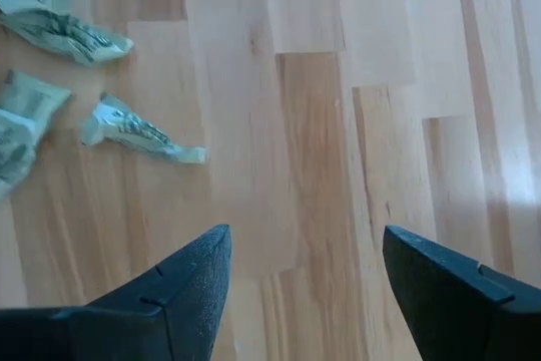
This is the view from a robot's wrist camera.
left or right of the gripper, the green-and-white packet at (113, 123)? Left, that's it.
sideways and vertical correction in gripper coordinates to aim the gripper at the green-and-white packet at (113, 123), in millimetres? It's 83 mm to the left and 29 mm up.
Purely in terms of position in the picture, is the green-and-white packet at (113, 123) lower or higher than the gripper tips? In the picture, the green-and-white packet at (113, 123) appears higher than the gripper tips.
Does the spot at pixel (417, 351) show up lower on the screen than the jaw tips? Yes.
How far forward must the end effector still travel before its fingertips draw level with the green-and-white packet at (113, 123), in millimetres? Looks like 46 mm.
